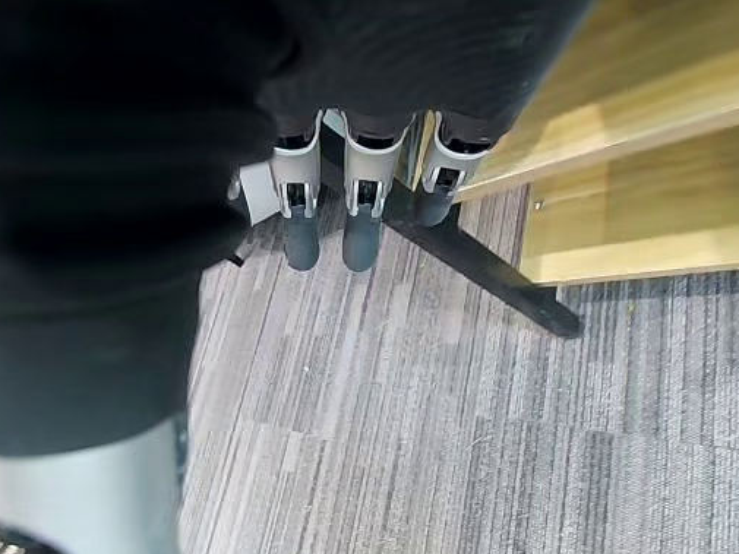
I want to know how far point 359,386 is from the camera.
Around 73.3 centimetres.
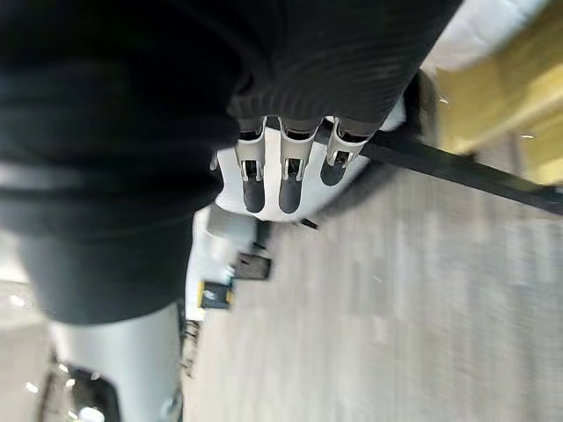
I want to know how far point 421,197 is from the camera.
Around 74.2 centimetres.
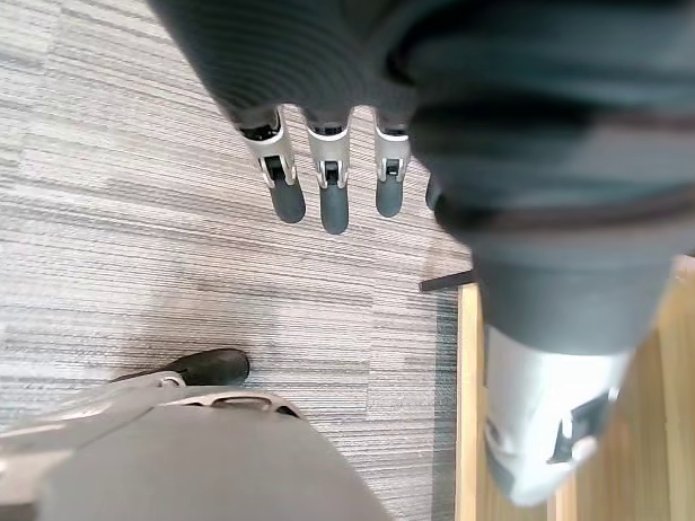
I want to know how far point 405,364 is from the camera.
Around 62.3 centimetres.
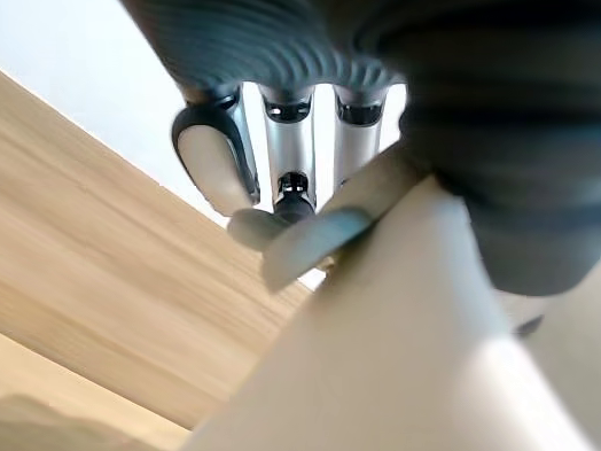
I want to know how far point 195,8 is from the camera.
Around 7.2 centimetres.
